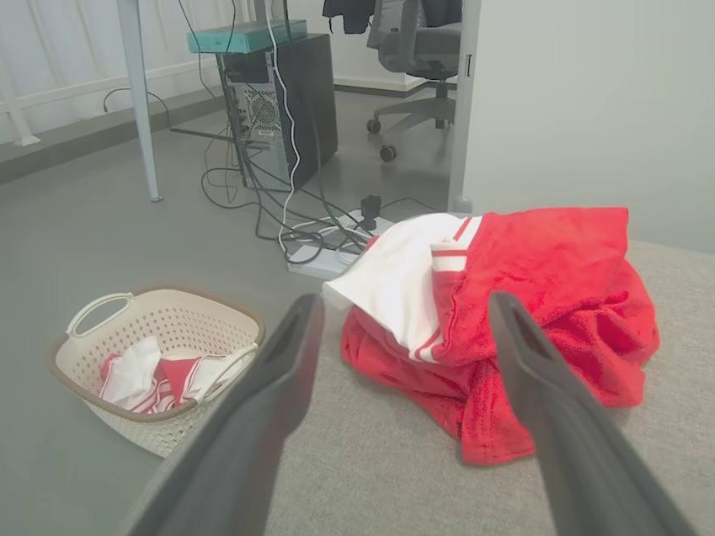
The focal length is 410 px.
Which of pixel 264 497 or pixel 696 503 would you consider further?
pixel 696 503

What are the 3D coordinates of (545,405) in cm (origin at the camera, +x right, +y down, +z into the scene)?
(3.2, 2.4, 7.0)

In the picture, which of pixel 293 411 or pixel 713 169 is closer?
pixel 293 411

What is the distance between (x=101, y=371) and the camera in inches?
30.12

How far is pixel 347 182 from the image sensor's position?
5.342 feet

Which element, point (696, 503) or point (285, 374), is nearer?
point (285, 374)

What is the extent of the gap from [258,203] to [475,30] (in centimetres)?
98.9

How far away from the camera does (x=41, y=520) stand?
2.186ft

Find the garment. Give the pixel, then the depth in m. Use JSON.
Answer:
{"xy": [560, 268], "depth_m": 0.232}

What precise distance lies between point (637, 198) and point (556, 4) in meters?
0.328

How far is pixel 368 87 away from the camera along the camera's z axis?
263.7 cm

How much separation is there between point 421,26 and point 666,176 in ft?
3.702

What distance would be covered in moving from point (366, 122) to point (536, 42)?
168.8 centimetres

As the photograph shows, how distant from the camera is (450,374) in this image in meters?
0.237

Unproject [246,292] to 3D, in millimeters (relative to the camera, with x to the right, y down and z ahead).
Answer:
(-273, 60, 1079)

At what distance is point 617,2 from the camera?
0.490 meters

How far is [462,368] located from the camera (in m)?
0.237

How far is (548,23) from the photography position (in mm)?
555
